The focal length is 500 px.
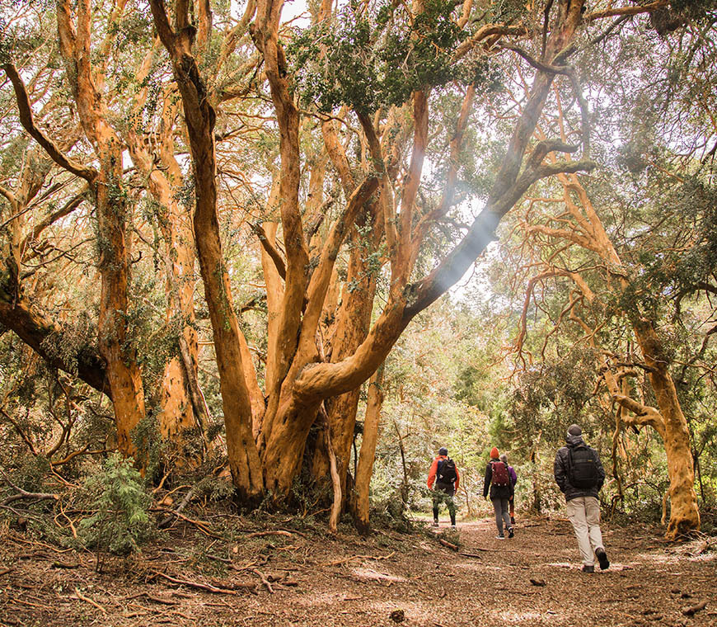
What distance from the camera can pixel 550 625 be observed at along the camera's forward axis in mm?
3902

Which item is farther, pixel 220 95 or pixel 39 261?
pixel 39 261

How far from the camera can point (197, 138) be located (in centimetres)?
530

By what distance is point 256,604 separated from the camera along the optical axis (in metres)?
4.03

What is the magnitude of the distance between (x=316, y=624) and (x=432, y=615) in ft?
3.43

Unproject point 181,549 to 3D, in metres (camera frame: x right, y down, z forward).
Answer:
(-1.76, 2.34, 4.98)

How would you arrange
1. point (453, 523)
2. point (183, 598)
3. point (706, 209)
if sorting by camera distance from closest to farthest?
point (183, 598) → point (706, 209) → point (453, 523)

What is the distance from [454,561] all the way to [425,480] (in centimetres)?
917

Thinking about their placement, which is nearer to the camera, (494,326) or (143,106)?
(143,106)

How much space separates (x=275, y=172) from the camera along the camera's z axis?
9234mm

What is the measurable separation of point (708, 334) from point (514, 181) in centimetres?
482

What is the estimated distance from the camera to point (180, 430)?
838 cm

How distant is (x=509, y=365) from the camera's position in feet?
55.2

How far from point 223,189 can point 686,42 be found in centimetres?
805

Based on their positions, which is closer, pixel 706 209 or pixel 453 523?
pixel 706 209

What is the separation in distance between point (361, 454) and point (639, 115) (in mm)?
6889

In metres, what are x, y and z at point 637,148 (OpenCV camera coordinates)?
(4.48, -2.65, 8.05)

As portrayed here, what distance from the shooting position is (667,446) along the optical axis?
9055mm

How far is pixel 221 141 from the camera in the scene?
9.02 metres

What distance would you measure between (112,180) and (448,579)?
265 inches

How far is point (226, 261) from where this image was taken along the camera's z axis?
6.49 m

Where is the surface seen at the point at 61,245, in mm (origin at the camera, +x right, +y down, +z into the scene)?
(-6091, -1394, 10273)

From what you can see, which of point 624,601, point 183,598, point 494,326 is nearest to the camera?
point 183,598
